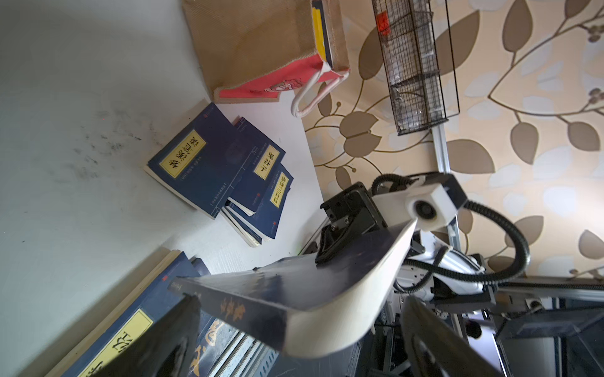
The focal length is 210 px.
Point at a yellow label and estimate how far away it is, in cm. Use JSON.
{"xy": [175, 162], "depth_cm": 33.8}
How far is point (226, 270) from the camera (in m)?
0.410
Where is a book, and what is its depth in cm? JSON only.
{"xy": [200, 165], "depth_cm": 36.9}
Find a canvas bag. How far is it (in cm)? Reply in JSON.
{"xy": [254, 45], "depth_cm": 37.5}
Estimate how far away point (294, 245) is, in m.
0.612
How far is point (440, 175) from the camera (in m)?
0.206
